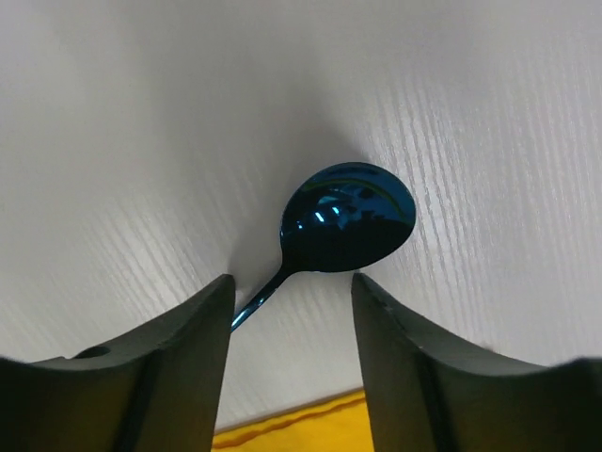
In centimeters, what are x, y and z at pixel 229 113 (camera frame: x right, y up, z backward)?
(-2.5, 4.0, -12.9)

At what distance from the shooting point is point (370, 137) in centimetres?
13.2

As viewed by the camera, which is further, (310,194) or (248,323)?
(248,323)

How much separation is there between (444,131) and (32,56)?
144mm

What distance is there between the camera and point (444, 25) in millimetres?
120

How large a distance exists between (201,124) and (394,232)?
80 millimetres

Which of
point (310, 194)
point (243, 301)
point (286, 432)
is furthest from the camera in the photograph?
point (286, 432)

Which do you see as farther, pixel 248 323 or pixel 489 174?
pixel 248 323

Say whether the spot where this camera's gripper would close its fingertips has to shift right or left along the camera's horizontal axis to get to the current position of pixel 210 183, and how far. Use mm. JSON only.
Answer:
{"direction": "left", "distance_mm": 30}

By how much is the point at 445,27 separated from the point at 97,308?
0.562ft

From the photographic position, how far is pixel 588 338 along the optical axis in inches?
6.40

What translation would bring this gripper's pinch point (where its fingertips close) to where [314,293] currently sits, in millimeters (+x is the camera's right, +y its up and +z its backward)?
(9, -7, -5)

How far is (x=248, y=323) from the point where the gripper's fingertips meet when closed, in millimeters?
30

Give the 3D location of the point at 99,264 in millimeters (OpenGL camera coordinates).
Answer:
(-82, -14, -149)

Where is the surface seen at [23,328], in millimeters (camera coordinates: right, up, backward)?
(-122, -43, -159)

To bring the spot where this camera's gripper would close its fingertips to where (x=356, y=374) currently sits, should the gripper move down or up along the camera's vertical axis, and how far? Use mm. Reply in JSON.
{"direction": "down", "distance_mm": 47}

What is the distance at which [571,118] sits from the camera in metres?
0.130

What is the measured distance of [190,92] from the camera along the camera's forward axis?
0.415 feet

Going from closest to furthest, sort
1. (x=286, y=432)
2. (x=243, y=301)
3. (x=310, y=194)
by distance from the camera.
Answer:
(x=310, y=194) → (x=243, y=301) → (x=286, y=432)

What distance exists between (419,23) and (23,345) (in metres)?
0.206

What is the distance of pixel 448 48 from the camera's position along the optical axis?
0.122 metres

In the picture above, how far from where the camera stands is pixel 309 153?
0.134 metres

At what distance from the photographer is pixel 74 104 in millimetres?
127

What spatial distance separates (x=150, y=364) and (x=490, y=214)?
0.427 ft

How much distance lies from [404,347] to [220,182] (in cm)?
9.0

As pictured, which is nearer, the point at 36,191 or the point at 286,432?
the point at 36,191

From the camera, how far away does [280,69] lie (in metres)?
0.124
